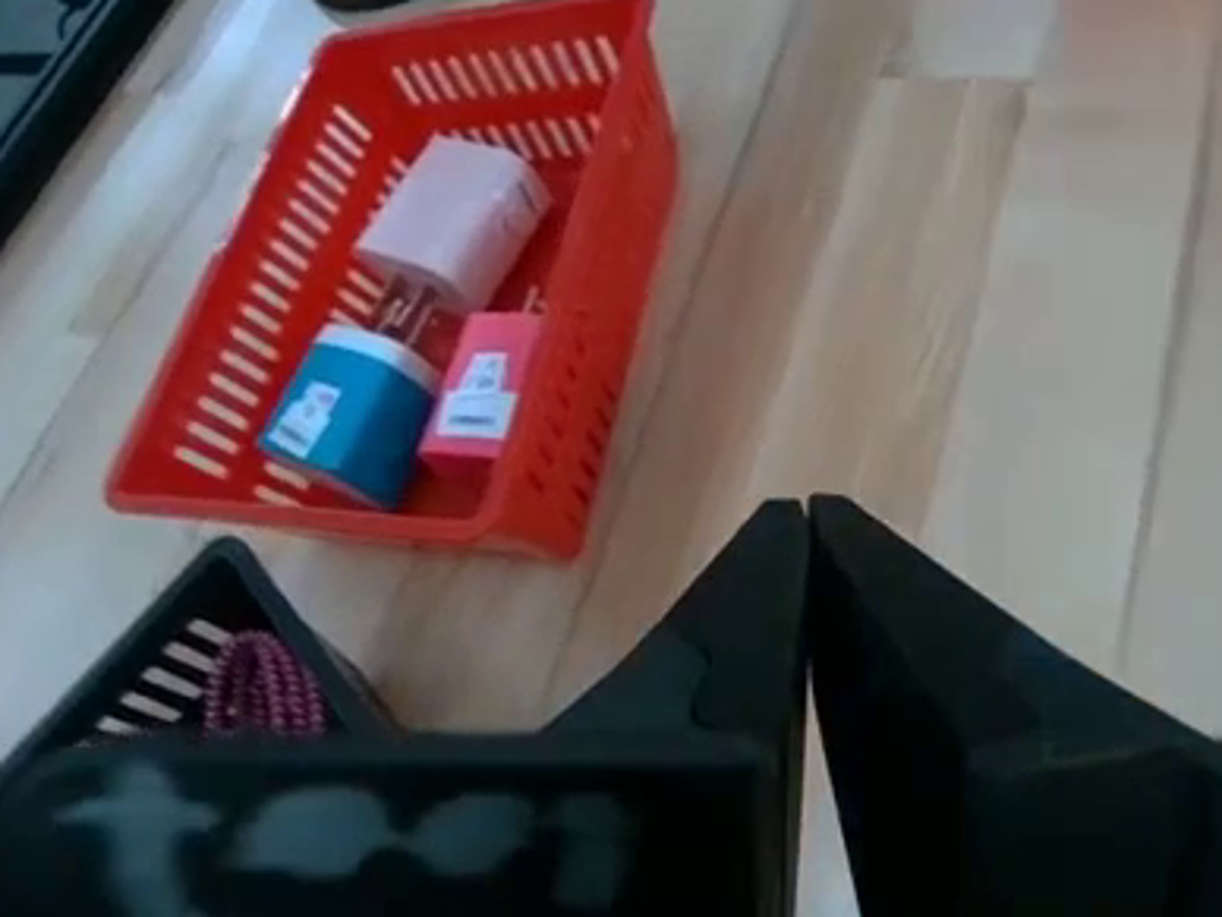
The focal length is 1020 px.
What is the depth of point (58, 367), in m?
0.37
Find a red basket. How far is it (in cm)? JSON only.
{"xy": [414, 297], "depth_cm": 28.9}
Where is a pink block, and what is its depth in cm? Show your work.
Location: (455, 225)
Edges: (406, 293), (507, 148)
Size in the image = √((507 − 406)² + (293 − 148)²) = 177 px
Real size ≈ 5.1 cm
Distance from the camera = focal length × real size / size in the image = 1020 × 5.1 / 177 = 29.4 cm
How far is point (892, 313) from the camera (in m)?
0.26
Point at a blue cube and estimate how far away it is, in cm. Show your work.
Location: (351, 408)
Edges: (324, 481), (392, 339)
Size in the image = √((392 − 324)² + (481 − 339)²) = 157 px
Real size ≈ 4.0 cm
Distance from the camera = focal length × real size / size in the image = 1020 × 4.0 / 157 = 26.0 cm
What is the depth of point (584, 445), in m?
0.25
